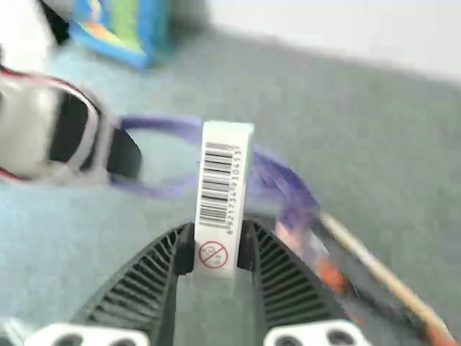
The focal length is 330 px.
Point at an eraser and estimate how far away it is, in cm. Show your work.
Pixel: (224, 190)
Endpoints: (212, 273), (228, 122)
Size in the image = sqrt((228 - 212)^2 + (273 - 122)^2) = 152 px
True size ≈ 5.8 cm
Distance from the camera = focal length * true size / size in the image = 330 * 5.8 / 152 = 12.6 cm
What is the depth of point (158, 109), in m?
0.514
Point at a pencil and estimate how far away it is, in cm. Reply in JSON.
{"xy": [390, 280], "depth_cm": 28.8}
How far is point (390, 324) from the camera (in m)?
0.270
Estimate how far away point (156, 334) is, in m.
0.076
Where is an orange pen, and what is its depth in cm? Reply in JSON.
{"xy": [331, 277], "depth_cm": 29.6}
